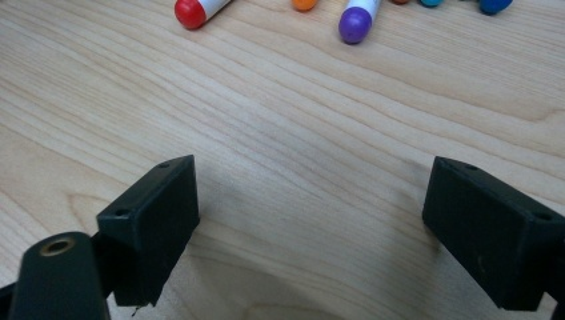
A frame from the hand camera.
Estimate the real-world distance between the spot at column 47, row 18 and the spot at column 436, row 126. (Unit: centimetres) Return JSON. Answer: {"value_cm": 20.1}
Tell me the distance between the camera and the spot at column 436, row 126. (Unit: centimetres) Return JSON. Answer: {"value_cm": 11.9}
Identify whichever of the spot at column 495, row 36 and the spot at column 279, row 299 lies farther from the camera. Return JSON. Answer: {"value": "spot at column 495, row 36"}
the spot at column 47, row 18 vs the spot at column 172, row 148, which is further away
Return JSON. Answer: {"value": "spot at column 47, row 18"}
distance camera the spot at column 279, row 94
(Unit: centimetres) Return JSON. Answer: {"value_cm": 12.7}
